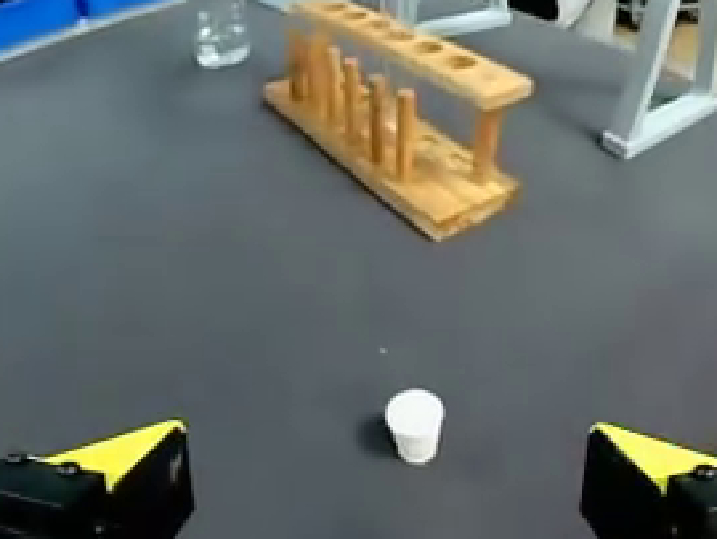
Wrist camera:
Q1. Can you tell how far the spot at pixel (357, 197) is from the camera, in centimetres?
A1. 36 cm

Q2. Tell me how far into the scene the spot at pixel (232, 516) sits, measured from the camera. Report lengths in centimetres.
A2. 20 cm

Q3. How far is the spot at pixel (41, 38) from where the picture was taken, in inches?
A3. 61 in

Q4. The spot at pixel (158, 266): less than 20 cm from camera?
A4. nope

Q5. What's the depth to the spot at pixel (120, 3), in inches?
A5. 64 in

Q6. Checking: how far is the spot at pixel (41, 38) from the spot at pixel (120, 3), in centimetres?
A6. 30 cm

